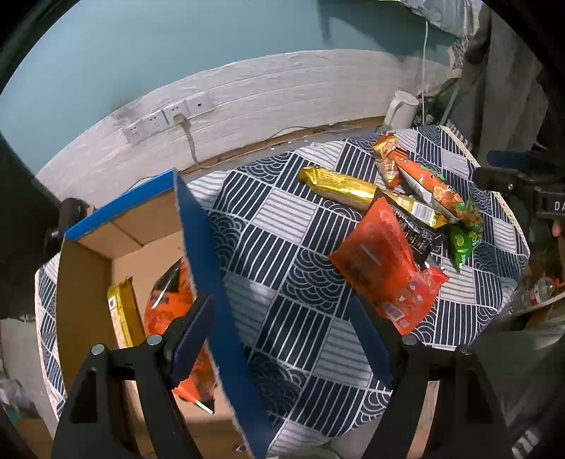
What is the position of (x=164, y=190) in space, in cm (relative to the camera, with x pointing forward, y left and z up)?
(22.7, 14.0, 5.7)

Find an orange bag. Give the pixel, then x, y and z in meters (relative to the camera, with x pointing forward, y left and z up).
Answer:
[169, 300], at (0.181, 0.106, -0.059)

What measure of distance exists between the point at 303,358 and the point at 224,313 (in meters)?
0.100

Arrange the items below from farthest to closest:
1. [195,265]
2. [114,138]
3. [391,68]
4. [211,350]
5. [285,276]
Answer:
[391,68]
[114,138]
[285,276]
[195,265]
[211,350]

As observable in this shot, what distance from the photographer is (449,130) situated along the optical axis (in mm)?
388

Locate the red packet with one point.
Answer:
(384,268)

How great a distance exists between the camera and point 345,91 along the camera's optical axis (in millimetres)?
746

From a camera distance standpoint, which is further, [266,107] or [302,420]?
[266,107]

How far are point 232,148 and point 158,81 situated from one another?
438 mm

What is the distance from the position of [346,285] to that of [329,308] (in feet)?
0.124

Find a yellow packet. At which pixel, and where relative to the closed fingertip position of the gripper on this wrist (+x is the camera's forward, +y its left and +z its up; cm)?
[122, 314], offset (9.6, 21.9, -7.0)

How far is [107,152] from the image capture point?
583mm

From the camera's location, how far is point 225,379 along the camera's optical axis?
0.126 meters

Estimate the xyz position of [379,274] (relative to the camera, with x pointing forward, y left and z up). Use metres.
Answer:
(0.232, -0.114, -0.043)

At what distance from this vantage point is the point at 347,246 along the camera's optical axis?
26.1cm

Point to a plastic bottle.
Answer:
[533,293]

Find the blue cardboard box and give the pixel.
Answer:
[198, 219]

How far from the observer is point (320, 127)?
89.9 cm

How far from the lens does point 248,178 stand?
325 mm

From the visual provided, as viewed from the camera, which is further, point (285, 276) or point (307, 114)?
point (307, 114)

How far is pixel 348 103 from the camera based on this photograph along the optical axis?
812 millimetres

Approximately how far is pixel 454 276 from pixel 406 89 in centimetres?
104.0
